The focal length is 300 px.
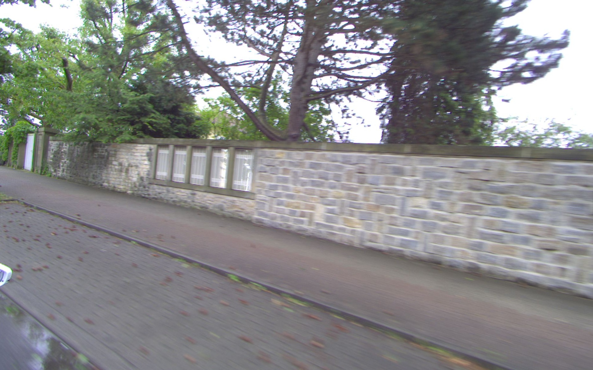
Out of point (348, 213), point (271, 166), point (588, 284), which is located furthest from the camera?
point (271, 166)

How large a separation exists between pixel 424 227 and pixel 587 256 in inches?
99.4

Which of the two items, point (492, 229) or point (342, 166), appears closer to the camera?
point (492, 229)

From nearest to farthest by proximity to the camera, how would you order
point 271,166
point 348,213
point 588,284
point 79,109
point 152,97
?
1. point 588,284
2. point 348,213
3. point 271,166
4. point 152,97
5. point 79,109

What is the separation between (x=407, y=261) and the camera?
6.25 m

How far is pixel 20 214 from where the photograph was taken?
7264 millimetres

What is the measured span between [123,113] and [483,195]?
1439cm

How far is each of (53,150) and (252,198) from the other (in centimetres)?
1400

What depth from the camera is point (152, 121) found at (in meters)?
11.9

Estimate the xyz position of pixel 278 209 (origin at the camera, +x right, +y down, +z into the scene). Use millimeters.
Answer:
(-528, 416, 8194)

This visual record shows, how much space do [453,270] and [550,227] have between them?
1.73 metres

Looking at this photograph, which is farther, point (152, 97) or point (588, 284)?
point (152, 97)

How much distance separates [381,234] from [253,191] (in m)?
3.79

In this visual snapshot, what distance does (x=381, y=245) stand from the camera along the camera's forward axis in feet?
22.3

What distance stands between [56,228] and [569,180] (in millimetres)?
9532

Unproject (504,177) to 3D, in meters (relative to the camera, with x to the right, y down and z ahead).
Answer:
(3.81, -0.27, 5.63)

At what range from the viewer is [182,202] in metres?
10.2

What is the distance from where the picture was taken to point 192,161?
1023 centimetres

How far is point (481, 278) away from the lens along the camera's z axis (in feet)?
18.3

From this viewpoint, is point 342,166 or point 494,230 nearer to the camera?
point 494,230

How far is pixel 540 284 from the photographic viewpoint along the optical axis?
5317 mm

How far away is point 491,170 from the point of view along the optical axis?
5.72 metres

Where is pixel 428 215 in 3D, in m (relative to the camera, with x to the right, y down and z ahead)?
(2.69, 0.43, 6.27)
